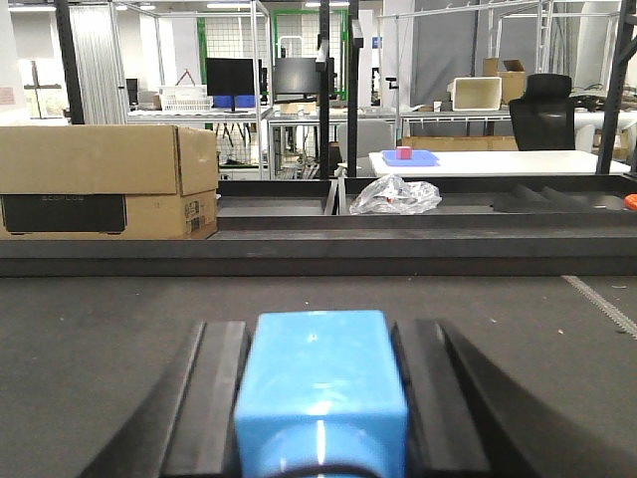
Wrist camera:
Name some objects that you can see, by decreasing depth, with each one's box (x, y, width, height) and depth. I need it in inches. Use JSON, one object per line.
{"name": "black office chair", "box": [510, 74, 65, 76], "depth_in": 103.5}
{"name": "blue tray", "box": [382, 149, 56, 17], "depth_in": 87.7}
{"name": "red box", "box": [396, 146, 16, 13], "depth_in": 87.5}
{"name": "white table", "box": [369, 150, 261, 27], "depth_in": 84.6}
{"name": "clear plastic bag", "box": [349, 174, 93, 41], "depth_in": 64.0}
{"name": "orange object", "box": [624, 194, 13, 16], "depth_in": 62.2}
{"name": "brown cardboard box", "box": [0, 125, 218, 114], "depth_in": 36.7}

